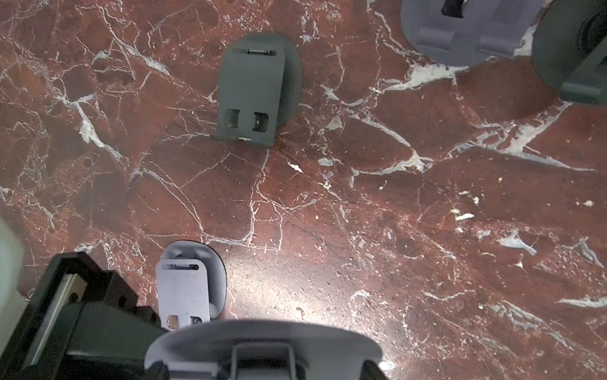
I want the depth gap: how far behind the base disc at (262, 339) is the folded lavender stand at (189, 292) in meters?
0.202 meters
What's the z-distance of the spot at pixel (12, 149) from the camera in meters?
0.349 meters
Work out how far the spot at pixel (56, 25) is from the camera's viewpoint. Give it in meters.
0.327 meters
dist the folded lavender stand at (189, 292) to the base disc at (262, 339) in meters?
0.234 meters
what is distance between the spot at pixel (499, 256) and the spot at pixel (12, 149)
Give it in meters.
0.546 meters
